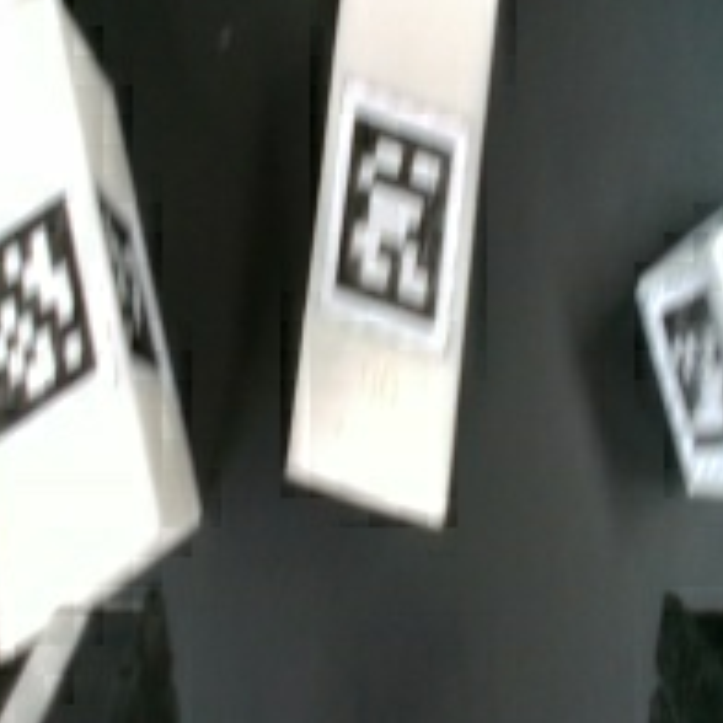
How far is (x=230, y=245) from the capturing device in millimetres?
141

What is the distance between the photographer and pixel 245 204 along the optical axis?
141 mm

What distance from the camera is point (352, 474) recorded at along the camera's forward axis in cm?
10.8

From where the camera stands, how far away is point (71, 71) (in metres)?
0.114

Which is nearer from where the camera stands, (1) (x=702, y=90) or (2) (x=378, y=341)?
(2) (x=378, y=341)

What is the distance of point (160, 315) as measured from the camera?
13.9 cm

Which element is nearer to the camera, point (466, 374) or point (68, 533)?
point (68, 533)

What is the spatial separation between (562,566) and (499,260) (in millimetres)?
44

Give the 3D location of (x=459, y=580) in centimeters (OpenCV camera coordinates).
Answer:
(2.3, 2.9, 13.9)

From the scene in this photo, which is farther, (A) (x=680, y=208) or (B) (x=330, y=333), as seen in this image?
(A) (x=680, y=208)

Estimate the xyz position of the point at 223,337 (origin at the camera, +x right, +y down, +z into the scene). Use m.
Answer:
(-0.033, -0.003, 0.140)

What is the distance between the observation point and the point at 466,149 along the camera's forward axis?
113 millimetres

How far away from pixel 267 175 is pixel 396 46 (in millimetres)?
42

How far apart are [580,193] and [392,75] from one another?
5.8 centimetres

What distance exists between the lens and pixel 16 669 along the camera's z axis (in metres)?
0.135

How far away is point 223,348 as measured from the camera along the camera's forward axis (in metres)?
0.140

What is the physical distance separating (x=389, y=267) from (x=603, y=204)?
66 millimetres

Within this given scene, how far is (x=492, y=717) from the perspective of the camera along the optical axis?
13.7 centimetres

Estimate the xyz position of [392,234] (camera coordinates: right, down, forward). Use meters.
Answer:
(0.006, -0.014, 0.111)

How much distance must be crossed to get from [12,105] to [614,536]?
14.0 centimetres

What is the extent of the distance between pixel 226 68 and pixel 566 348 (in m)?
0.092
